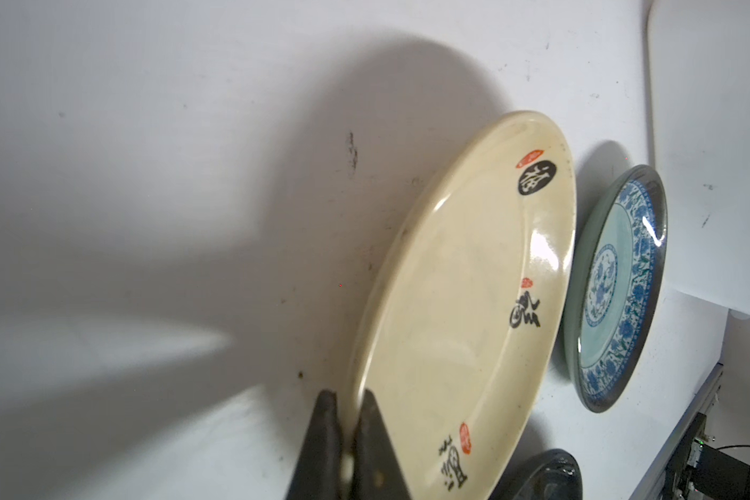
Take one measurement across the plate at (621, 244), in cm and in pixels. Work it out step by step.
Physical size ≈ 14.5 cm
Edge pixels: (591, 409), (637, 166)
Size in pixels = √((637 - 591)² + (409 - 166)²) = 247 px
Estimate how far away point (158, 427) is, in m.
0.086
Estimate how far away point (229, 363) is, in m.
0.094
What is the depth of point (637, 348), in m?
0.273
